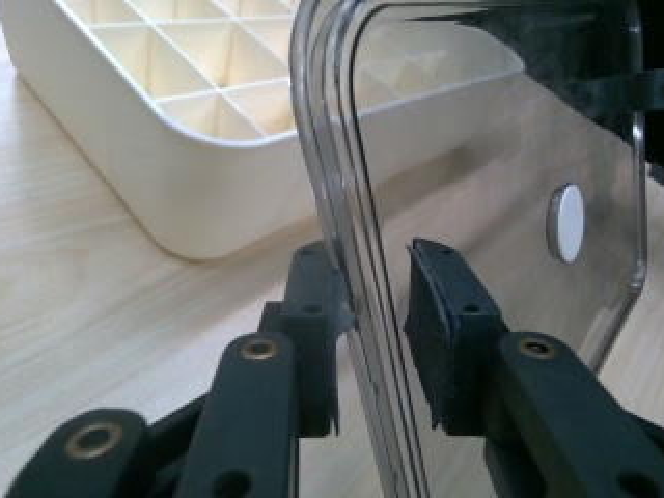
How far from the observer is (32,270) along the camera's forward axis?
0.184 meters

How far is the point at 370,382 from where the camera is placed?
0.097 metres

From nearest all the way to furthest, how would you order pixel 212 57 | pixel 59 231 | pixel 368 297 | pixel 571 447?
pixel 571 447
pixel 368 297
pixel 59 231
pixel 212 57

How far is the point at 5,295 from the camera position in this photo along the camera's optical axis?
174 mm

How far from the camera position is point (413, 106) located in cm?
13.9

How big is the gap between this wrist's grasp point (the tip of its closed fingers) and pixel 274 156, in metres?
0.082

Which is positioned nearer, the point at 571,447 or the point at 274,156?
the point at 571,447

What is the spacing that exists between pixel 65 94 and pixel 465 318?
22.0 centimetres

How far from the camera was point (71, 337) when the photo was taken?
6.83 inches

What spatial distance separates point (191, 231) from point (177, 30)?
135 mm

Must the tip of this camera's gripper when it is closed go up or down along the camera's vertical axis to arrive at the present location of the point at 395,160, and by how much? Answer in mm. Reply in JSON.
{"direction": "up", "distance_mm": 33}

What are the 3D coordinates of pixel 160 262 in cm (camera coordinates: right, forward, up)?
(-7.9, 20.7, -0.6)

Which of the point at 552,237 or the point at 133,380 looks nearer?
the point at 133,380

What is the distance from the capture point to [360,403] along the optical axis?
19.8 centimetres

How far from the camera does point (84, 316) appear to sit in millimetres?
180

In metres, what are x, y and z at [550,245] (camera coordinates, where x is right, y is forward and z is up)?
(0.111, 0.229, 0.002)

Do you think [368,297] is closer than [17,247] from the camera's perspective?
Yes

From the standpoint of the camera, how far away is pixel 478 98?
0.584 feet

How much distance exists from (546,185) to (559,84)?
0.180ft

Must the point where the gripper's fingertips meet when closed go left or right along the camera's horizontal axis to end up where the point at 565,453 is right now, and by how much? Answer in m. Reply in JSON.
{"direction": "right", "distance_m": 0.017}

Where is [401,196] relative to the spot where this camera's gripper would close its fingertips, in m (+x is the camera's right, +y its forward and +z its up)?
(0.012, 0.021, 0.023)

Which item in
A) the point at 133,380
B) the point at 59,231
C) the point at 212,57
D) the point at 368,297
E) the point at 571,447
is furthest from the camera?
the point at 212,57

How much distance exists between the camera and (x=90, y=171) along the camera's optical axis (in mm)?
226

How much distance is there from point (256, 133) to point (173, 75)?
6.9 centimetres

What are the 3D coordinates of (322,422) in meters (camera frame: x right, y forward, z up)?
(-0.002, 0.079, -0.030)

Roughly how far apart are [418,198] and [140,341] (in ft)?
0.406

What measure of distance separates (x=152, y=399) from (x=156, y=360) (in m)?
0.016
